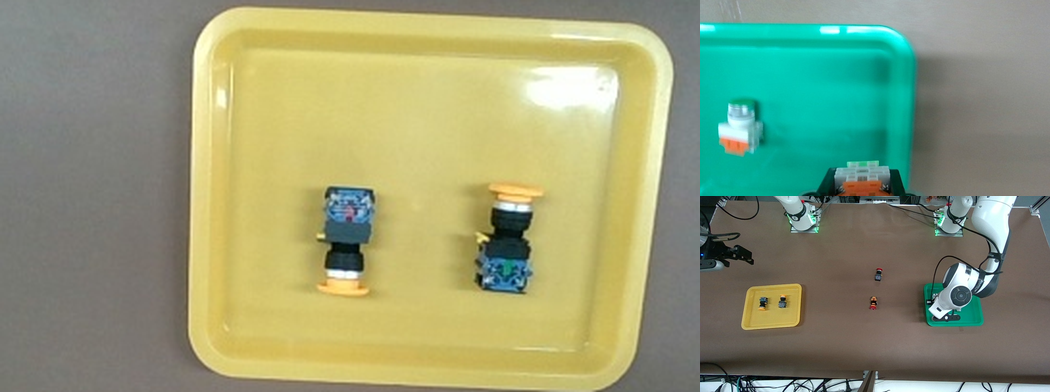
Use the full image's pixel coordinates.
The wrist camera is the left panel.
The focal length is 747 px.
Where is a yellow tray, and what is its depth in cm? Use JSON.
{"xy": [428, 28], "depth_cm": 51.8}
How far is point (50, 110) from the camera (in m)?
0.552
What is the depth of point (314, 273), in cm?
57.2
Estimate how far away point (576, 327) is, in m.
0.576
